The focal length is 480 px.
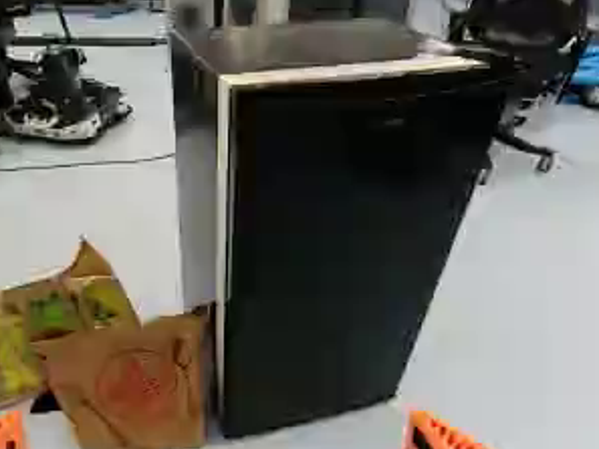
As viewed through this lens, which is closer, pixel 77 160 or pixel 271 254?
pixel 271 254

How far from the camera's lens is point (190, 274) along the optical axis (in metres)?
1.10

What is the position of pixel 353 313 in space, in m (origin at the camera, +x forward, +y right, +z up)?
(0.971, 0.105, -0.177)

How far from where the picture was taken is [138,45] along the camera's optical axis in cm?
424.0

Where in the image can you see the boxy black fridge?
[196,186]

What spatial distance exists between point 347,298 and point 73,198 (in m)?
1.46

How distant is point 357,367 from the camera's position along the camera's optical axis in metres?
1.07

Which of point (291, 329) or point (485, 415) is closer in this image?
point (291, 329)

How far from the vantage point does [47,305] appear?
107.0 centimetres

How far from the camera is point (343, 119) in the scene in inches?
29.51

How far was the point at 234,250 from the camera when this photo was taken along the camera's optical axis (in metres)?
0.78

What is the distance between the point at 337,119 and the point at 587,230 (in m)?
1.73

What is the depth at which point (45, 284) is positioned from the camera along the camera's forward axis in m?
1.05

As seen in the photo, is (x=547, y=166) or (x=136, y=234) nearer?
(x=136, y=234)

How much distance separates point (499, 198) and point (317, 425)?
1516 millimetres

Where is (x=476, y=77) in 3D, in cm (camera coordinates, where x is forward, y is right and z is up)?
(82.5, 25.3, 20.9)

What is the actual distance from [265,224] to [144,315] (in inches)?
30.59

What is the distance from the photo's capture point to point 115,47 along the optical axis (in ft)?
13.62
